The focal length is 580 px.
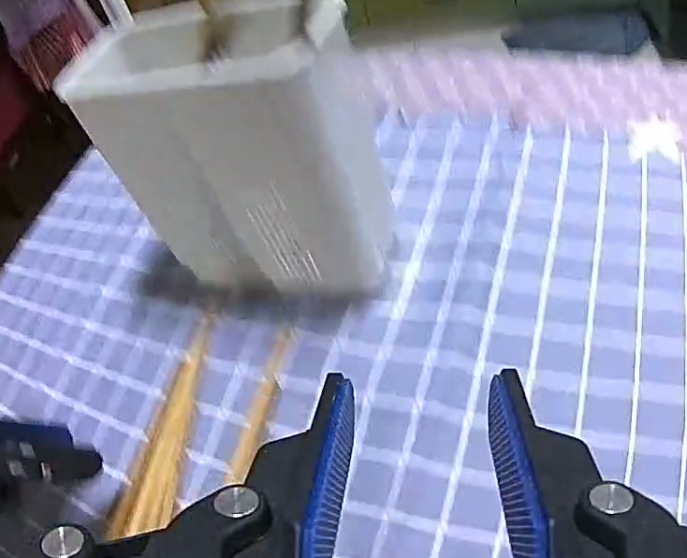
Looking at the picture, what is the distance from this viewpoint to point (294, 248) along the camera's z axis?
0.998 ft

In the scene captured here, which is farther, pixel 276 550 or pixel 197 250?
pixel 197 250

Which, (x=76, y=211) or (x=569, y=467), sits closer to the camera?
(x=569, y=467)

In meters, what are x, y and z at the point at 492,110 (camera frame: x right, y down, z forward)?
(0.106, -0.122, 0.394)

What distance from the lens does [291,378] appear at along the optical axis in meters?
0.31

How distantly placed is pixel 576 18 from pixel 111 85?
1.82 meters

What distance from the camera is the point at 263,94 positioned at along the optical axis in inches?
8.45

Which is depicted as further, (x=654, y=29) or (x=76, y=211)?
(x=654, y=29)

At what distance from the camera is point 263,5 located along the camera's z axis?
0.806ft

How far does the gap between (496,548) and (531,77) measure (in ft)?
1.11

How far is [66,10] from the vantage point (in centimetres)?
111.4

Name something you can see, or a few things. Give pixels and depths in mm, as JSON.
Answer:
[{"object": "holder", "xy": [241, 162], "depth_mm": 256}]

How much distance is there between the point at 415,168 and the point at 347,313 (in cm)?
11.6

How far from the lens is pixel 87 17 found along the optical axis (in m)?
1.16

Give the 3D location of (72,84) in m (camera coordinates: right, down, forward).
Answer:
(-0.141, -0.096, 0.259)

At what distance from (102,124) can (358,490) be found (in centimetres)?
21.6

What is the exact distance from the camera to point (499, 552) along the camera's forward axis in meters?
0.22

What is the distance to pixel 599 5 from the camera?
1.57 m
